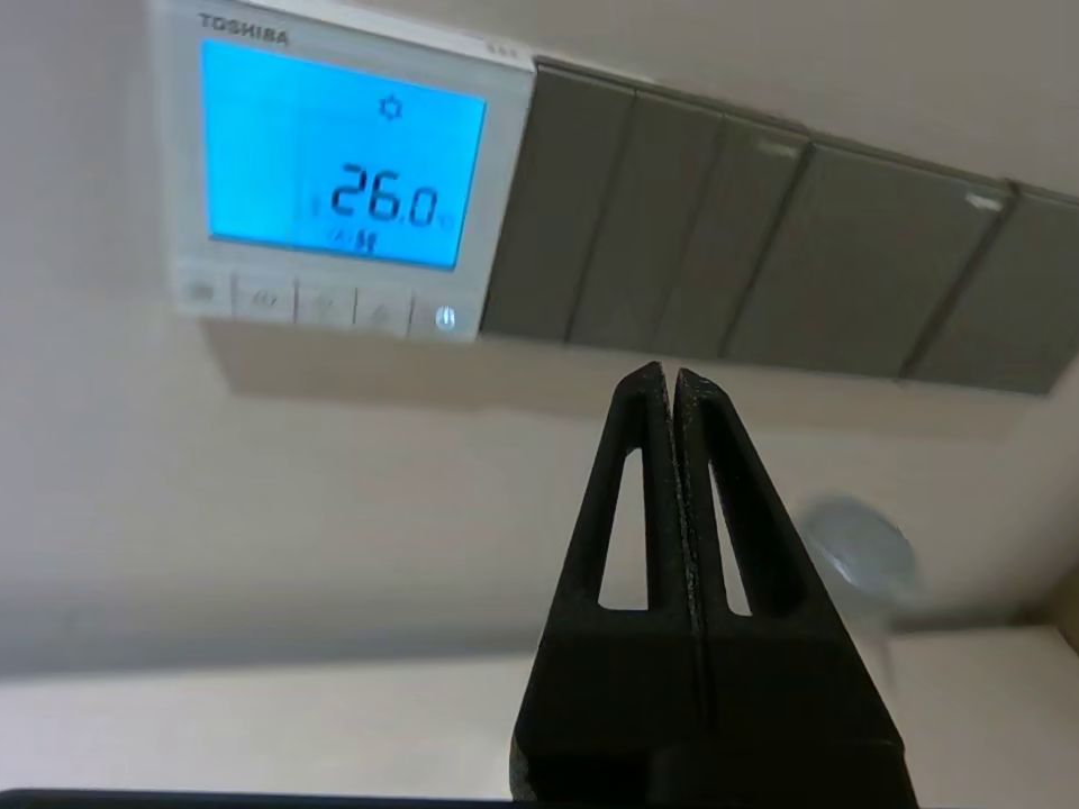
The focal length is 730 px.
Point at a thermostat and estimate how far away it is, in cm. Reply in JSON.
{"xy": [342, 110], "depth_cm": 18.1}
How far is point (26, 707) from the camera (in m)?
0.280
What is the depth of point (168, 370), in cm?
23.5
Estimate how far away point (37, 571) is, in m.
0.280
